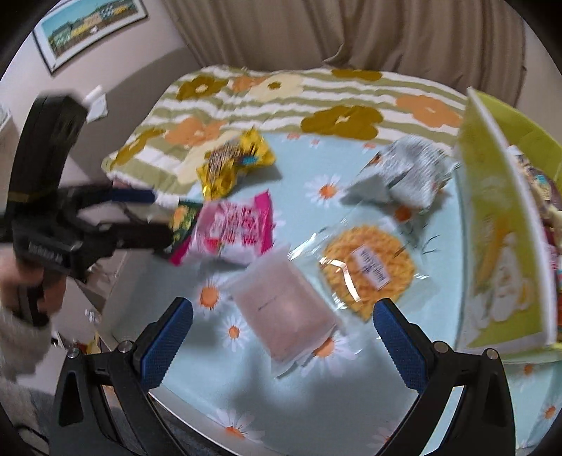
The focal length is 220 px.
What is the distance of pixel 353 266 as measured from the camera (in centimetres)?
18.3

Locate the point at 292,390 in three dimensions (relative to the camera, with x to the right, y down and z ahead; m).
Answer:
(0.009, 0.137, 0.161)

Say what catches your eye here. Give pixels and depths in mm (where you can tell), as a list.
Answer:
- round yellow cracker packet (367, 270): 178 mm
- yellow-green snack box (498, 253)
- pale pink flat packet (284, 309): 170 mm

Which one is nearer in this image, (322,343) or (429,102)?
(322,343)

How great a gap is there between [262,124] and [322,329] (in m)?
0.75

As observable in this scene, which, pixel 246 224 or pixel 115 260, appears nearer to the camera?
pixel 246 224

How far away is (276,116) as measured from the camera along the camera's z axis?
721 mm

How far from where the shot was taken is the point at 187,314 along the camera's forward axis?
10.0 cm

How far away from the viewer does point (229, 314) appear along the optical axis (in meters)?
0.21

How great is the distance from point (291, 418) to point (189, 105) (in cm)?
119.6

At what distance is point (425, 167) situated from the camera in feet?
0.50

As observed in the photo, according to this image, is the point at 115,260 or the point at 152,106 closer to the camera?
the point at 152,106

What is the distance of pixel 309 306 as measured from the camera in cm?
17.1

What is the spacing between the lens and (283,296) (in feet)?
0.58

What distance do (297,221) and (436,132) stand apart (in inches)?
26.77

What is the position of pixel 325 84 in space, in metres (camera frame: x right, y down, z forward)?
(0.201, -0.733, 0.812)

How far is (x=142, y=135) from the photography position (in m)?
0.76

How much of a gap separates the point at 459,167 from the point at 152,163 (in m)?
0.86
